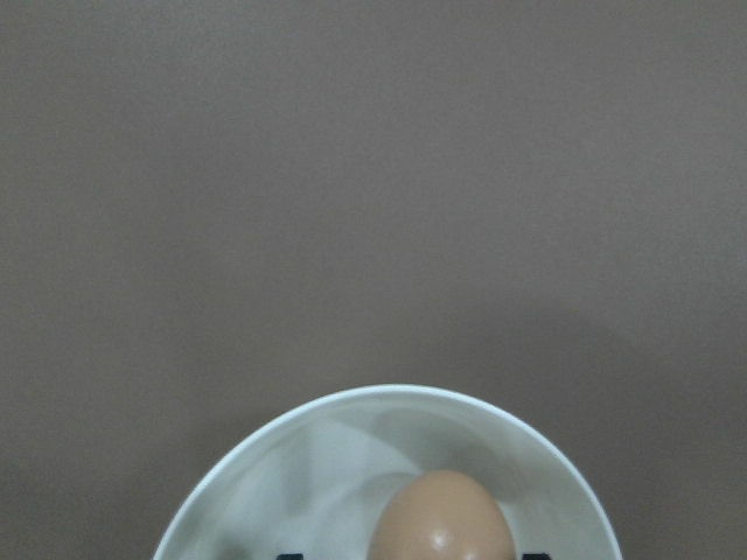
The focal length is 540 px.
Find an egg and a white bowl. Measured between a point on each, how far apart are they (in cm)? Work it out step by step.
Egg: pixel (441, 518), depth: about 14.5 cm
White bowl: pixel (307, 484), depth: about 17.3 cm
Difference across the image: about 3.9 cm
Depth difference = 17.3 - 14.5 = 2.8 cm
Distance = sqrt(difference across the image^2 + depth difference^2) = sqrt(3.9^2 + 2.8^2) = 4.8 cm
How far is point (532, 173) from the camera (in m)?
0.19
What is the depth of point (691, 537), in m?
0.19
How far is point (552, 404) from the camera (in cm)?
18.9
